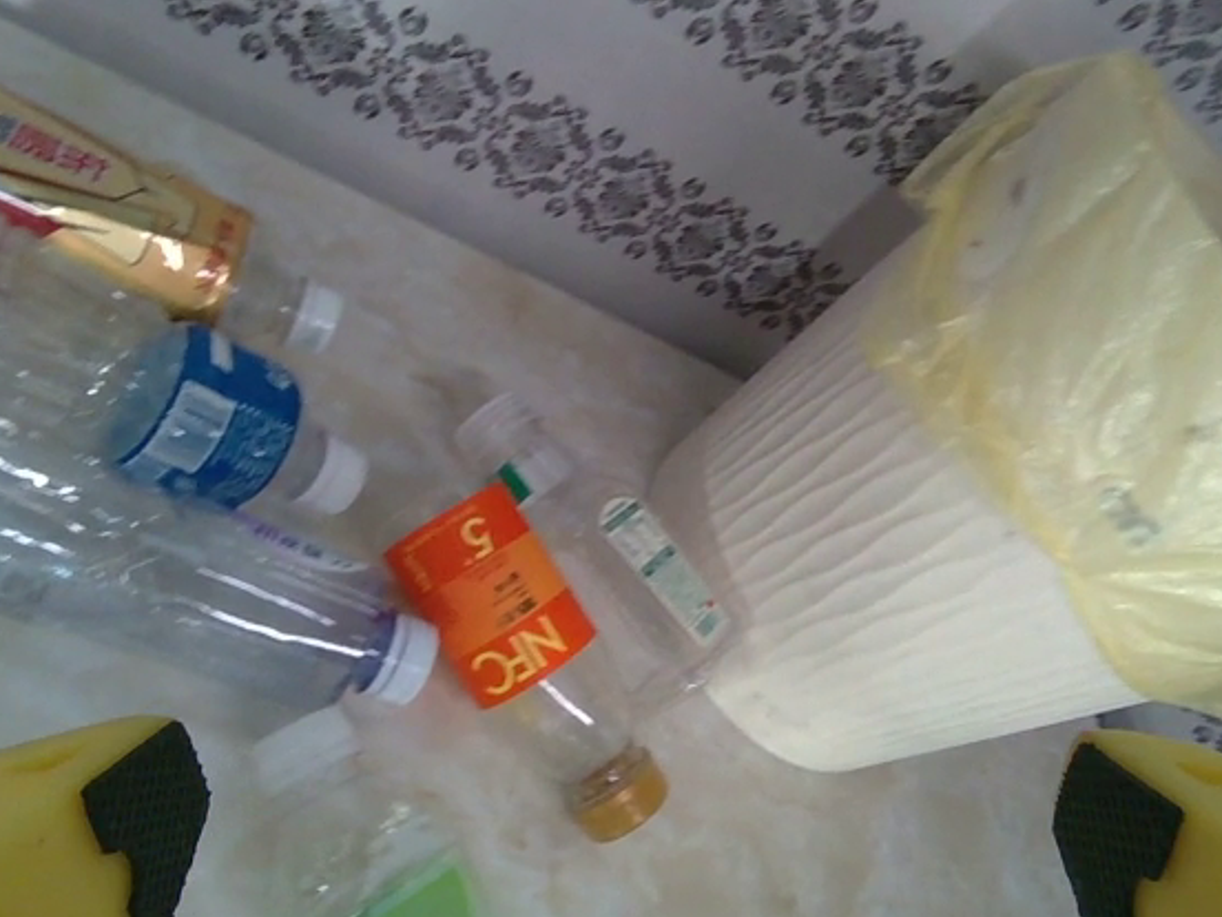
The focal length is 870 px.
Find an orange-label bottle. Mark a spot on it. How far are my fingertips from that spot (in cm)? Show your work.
Where the fingertips would meet: at (628, 768), depth: about 9.4 cm
Orange-label bottle: at (474, 570), depth: about 33.8 cm
Forward = object depth - fingertip depth = 33.8 - 9.4 = 24.4 cm
Right of the fingertips: about -5.7 cm
Down from the fingertips: about 1.2 cm
Total distance = sqrt(forward^2 + right^2 + down^2) = sqrt(24.4^2 + (-5.7)^2 + 1.2^2) = 25.1 cm
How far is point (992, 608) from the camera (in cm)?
34.1
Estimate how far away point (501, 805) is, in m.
0.357
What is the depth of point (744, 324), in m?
0.611
